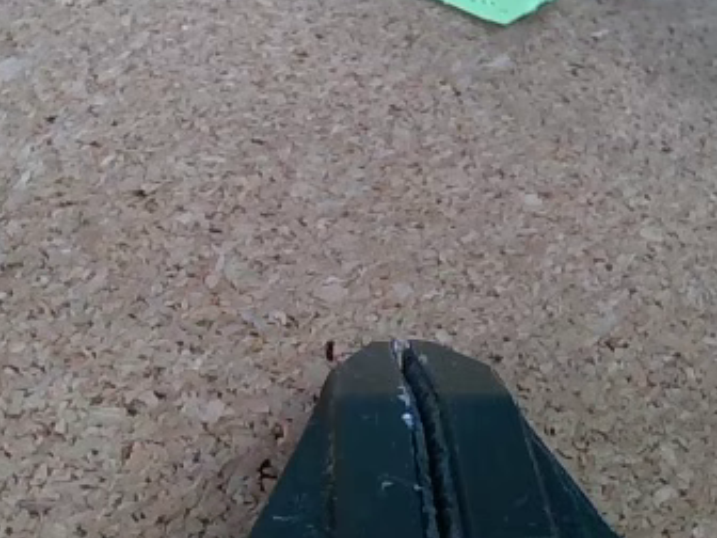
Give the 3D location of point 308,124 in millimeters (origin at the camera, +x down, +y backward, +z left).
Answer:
(-24, -140, 8)

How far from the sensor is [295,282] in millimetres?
117

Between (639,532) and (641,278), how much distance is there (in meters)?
0.041

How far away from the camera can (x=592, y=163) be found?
14.4cm

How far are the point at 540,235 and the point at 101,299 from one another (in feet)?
0.215

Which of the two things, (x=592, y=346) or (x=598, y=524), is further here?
(x=592, y=346)

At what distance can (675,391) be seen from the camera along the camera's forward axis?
11.4 cm

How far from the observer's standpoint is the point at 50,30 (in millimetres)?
148

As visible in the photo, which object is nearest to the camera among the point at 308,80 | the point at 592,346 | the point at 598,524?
the point at 598,524

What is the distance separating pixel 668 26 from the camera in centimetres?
17.6

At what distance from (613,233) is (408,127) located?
1.48 inches

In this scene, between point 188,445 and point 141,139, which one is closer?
point 188,445

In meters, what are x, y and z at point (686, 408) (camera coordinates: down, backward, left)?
(0.019, -0.113, -0.043)

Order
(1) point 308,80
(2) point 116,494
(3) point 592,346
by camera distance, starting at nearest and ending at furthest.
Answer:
(2) point 116,494 → (3) point 592,346 → (1) point 308,80

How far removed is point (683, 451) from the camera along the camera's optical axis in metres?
0.108

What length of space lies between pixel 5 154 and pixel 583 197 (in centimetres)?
9.0

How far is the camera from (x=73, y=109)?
13.5 cm

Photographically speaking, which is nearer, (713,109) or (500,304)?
(500,304)

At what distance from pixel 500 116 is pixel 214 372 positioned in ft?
0.237

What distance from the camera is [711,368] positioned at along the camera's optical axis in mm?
118

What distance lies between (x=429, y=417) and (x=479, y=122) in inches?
3.00

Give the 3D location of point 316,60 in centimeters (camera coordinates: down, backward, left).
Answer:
(-3.7, -15.2, 0.8)

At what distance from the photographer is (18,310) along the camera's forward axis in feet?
0.353
